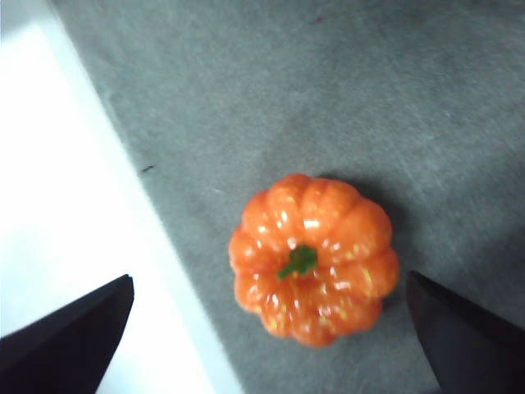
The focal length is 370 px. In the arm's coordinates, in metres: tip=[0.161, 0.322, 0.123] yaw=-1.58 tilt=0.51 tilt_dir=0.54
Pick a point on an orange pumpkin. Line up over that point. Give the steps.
Orange pumpkin: pixel (314, 263)
Spot straight below the gripper: (296, 268)
Gap right in the image ≈ 0.007 m
Gap up in the image ≈ 0.003 m
Image right, in the arm's axes = (cos(yaw), sin(yaw)) = (cos(-1.58), sin(-1.58)) = (-0.009, -1.000)
Image up, in the arm's axes = (-sin(yaw), cos(yaw)) = (1.000, -0.009)
Move = gap right × image right + gap up × image up = 0.007 × (-0.009, -1.000) + 0.003 × (1.000, -0.009) = (0.003, -0.007) m
Goal = tip + move = (0.161, 0.322) + (0.003, -0.007) = (0.164, 0.315) m
Length of the move = √(0.003² + (-0.007)²) = 0.008 m
Lined up before the move (within 0.02 m)? 0.008 < 0.02, so yes
